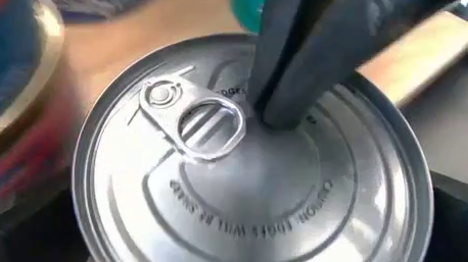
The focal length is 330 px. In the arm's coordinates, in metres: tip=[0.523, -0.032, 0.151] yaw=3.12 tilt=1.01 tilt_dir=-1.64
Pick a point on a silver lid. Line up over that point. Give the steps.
Silver lid: pixel (253, 188)
Where the gripper would land: (240, 165)
Gap right in the image: about -0.002 m
Gap up in the image: about -0.019 m
Image right, in the arm's axes = (cos(yaw), sin(yaw)) = (cos(3.12), sin(3.12)) = (-1.000, 0.022)
Image up, in the arm's axes = (-sin(yaw), cos(yaw)) = (-0.022, -1.000)
Move = gap right * image right + gap up * image up = -0.002 * (-1.000, 0.022) + (-0.019) * (-0.022, -1.000) = (0.002, 0.019) m
Goal = tip + move = (0.523, -0.032) + (0.002, 0.019) = (0.525, -0.013) m
Length of the move = sqrt(0.002^2 + 0.019^2) = 0.019 m
Lined up to begin with (within 0.02 m)? 0.019 < 0.02, so yes
